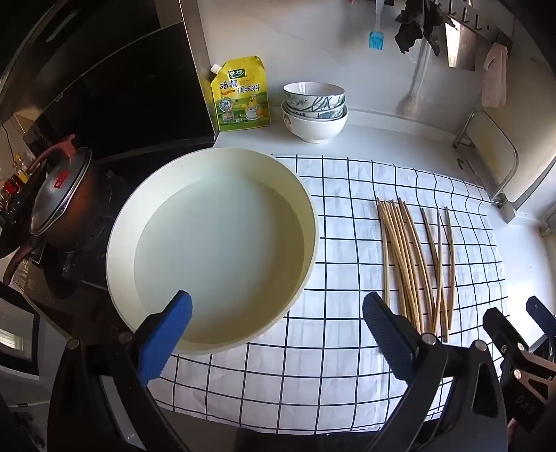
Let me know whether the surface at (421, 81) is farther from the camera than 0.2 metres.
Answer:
yep
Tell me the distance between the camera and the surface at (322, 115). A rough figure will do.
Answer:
0.33 metres
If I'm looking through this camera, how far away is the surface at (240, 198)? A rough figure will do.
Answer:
0.32 metres
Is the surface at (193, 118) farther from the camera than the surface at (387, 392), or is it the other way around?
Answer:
the surface at (193, 118)
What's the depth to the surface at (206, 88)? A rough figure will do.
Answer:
0.36 metres
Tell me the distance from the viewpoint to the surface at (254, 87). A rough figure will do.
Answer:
0.39 metres
